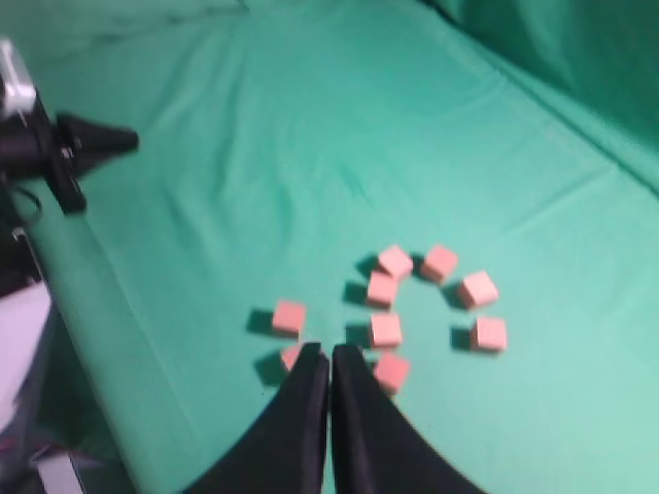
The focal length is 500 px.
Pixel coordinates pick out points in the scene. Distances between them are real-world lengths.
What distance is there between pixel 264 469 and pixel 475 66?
880mm

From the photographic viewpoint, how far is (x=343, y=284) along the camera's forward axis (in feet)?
1.935

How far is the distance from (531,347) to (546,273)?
0.104 meters

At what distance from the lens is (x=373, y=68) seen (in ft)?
2.753

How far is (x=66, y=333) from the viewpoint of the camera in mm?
542

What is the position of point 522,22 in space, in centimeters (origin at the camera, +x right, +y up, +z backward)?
(31.6, 34.2, -84.4)

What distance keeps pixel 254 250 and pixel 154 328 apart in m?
0.142

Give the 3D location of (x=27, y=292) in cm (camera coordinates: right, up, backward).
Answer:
(-31.4, -6.6, -52.5)

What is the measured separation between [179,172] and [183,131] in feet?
0.260

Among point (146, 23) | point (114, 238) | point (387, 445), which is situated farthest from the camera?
point (146, 23)

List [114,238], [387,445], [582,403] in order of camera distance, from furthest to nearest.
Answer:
1. [114,238]
2. [582,403]
3. [387,445]

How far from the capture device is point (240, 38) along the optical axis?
86.6 centimetres

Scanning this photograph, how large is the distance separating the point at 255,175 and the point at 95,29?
15.44 inches

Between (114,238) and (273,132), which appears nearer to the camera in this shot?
(114,238)

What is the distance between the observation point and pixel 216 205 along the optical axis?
0.651 meters

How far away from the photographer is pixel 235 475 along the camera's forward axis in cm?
6.8

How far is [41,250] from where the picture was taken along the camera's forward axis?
59.4 centimetres

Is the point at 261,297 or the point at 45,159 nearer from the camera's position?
the point at 45,159

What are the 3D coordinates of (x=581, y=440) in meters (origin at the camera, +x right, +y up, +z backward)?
(0.248, -0.211, -0.506)

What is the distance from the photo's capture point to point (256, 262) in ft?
1.973

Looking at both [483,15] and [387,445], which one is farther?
[483,15]

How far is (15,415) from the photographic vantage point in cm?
48.0

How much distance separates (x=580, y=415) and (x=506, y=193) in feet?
0.964
